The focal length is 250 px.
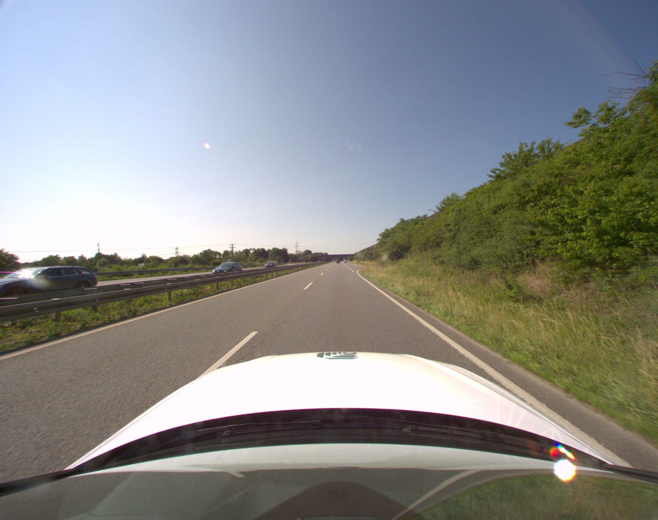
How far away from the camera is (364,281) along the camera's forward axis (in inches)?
687

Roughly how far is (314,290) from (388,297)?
4.17 m

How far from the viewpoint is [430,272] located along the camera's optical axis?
16.5 m

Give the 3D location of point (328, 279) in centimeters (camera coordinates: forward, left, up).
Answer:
(1947, 40, -163)

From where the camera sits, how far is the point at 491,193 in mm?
13719

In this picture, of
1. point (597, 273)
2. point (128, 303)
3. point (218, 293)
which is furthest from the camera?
point (218, 293)

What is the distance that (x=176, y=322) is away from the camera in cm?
628

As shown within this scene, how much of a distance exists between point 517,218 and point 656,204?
189 inches

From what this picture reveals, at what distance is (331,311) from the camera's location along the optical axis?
732 cm

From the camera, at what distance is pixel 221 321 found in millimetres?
6360

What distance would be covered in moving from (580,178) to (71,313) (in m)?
15.8

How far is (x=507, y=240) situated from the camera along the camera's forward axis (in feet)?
32.0

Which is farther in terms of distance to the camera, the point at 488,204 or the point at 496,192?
the point at 496,192

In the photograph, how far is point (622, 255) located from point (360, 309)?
634cm

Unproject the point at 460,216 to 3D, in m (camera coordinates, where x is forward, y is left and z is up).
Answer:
(14.86, -7.66, 2.51)

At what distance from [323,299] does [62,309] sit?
7095 mm

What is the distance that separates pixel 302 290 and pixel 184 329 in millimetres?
7014

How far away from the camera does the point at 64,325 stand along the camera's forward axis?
19.6 feet

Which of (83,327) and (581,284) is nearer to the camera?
(83,327)

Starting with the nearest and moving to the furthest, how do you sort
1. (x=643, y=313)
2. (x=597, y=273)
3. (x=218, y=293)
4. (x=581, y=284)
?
(x=643, y=313), (x=597, y=273), (x=581, y=284), (x=218, y=293)

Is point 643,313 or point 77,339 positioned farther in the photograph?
point 77,339

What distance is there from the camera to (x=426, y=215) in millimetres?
37505

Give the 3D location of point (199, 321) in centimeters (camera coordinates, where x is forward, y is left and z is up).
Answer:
(625, 340, -158)
